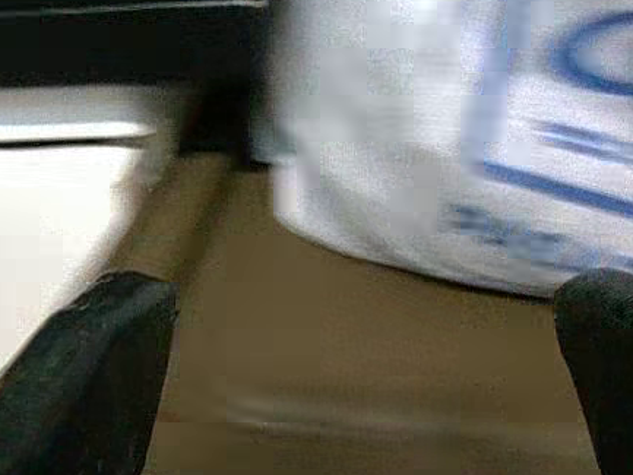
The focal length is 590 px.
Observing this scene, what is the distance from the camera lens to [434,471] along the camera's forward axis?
0.173 metres

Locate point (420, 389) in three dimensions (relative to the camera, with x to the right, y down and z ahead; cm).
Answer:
(3.6, 5.2, 20.1)

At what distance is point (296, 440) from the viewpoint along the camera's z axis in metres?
0.182

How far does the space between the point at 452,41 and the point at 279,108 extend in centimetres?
9.4

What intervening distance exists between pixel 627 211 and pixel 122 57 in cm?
19.4

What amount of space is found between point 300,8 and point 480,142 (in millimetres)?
92

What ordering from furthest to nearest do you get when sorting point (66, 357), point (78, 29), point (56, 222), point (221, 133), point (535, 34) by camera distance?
point (221, 133) → point (56, 222) → point (78, 29) → point (535, 34) → point (66, 357)

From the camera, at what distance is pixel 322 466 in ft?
0.573

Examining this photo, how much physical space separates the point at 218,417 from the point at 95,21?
0.496ft

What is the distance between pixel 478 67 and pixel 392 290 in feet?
0.307

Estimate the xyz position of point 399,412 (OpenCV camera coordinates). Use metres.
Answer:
(0.027, 0.058, 0.192)

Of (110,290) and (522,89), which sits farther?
(522,89)

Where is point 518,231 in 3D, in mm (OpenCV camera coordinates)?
(72, -2, 212)

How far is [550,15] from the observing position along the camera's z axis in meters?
0.190

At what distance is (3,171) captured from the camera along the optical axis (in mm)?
258

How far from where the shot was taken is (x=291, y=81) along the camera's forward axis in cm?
25.4

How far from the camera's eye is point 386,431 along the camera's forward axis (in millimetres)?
186

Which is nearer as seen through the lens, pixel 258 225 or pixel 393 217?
pixel 393 217

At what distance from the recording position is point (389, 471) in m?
0.174

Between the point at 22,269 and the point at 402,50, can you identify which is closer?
the point at 402,50

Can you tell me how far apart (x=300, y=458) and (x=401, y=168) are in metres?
0.109

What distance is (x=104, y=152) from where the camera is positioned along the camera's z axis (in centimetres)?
26.3

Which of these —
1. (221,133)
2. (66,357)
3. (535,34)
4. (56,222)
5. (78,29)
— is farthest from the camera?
(221,133)
